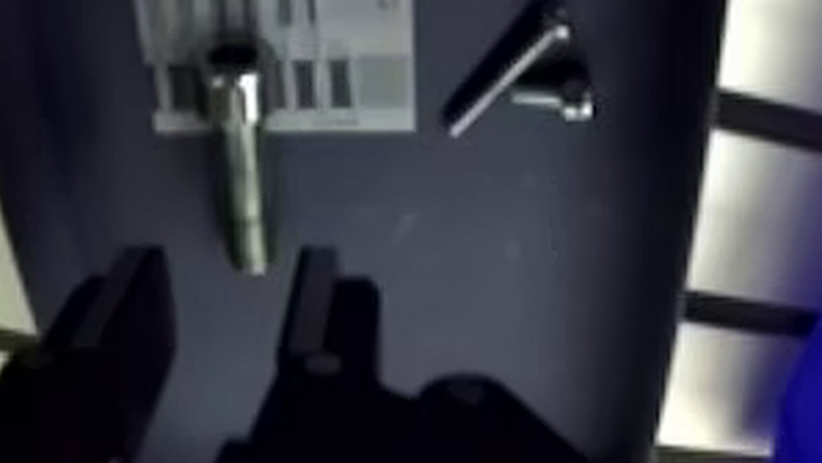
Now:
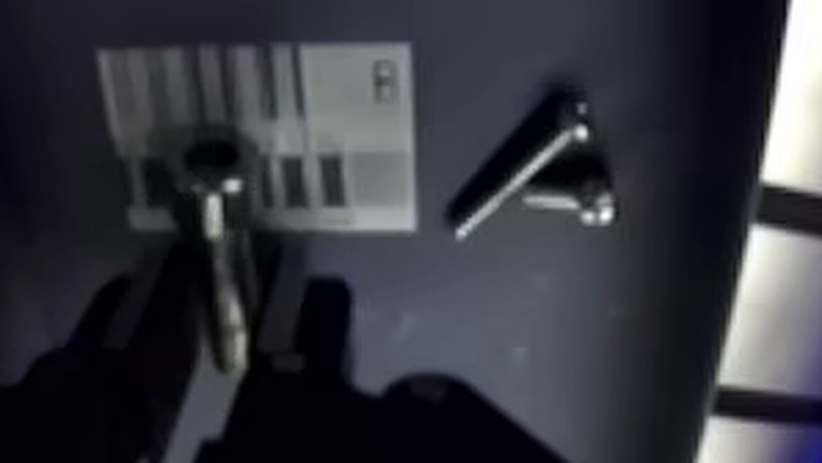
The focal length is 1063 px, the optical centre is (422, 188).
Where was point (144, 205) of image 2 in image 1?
[169, 108]
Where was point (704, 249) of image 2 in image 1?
[675, 139]
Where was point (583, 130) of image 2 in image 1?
[564, 31]
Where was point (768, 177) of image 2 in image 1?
[727, 85]
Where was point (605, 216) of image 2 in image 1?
[585, 111]
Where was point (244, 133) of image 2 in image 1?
[261, 38]
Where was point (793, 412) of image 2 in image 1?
[767, 320]
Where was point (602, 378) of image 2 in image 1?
[587, 277]
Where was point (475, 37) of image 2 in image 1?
out of view
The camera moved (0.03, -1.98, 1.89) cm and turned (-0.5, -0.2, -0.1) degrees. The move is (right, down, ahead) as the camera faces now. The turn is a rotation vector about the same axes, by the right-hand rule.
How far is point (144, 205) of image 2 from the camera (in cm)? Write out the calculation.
In image 1: (169, 108)
Lens distortion: small
Corrected for the turn = (169, 108) rotated by (0.5, 0.2, 0.1) degrees = (173, 98)
Parallax in y = 98 - 205 = -107 px
Pixels from centre = 98 - 188 = -90 px
Depth = (focal length * move down - pixels from centre * move ahead) / parallax = (1063 * (-1.98) - (-90) * 1.89) / (-107) = (-2104.74 - (-170.1)) / (-107) = -1934.64 / (-107) = 18.1 cm
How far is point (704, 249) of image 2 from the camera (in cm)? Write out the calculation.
In image 1: (675, 139)
Lens distortion: too large to triangulate
Estimated depth ~ 16.5 cm
